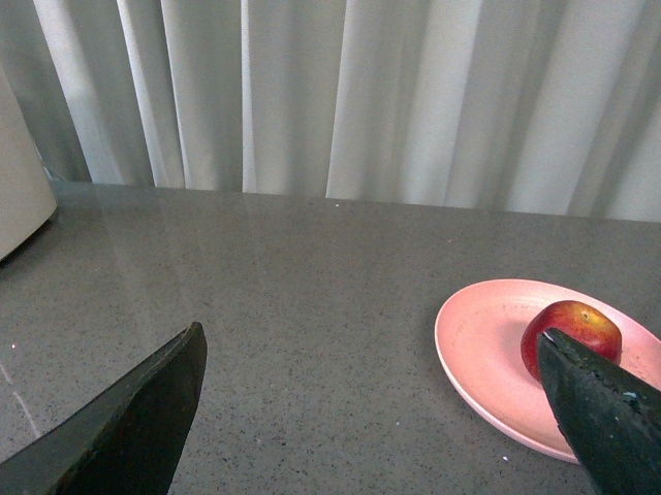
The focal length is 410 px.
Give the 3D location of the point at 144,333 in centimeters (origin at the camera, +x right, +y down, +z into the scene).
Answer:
(-20.3, 8.7, 44.8)

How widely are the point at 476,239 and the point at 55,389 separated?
0.56m

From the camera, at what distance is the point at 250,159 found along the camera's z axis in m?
0.72

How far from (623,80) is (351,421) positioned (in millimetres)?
624

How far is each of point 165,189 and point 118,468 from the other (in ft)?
2.60

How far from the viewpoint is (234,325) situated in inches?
18.11

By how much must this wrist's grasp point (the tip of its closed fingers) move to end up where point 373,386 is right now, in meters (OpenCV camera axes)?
(0.032, 0.104, 0.287)

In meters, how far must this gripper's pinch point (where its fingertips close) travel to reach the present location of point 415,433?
0.28

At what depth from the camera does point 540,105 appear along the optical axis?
632 mm

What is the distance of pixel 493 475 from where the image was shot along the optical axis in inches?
12.47

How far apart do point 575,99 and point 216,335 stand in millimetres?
610

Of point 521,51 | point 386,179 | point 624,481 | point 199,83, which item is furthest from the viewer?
point 386,179

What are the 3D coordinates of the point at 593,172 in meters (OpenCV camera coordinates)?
(0.439, -0.135, 0.681)

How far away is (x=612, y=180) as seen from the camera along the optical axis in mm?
697

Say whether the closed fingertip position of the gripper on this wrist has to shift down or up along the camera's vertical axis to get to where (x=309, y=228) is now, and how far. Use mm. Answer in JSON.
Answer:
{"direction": "up", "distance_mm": 62}

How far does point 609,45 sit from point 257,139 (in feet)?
1.75

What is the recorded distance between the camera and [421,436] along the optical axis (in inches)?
13.57

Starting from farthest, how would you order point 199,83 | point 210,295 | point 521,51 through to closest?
point 199,83
point 521,51
point 210,295

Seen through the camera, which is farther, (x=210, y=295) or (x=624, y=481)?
(x=210, y=295)

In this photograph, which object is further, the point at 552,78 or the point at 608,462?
the point at 552,78

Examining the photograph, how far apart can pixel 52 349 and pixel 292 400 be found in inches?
10.39

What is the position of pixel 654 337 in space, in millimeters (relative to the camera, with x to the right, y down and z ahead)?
(329, 85, 414)

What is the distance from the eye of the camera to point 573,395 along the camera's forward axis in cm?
8.6

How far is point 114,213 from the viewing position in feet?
2.29

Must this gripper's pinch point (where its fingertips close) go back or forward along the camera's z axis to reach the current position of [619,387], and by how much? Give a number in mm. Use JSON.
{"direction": "back", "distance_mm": 26}

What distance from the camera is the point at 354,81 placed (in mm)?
621
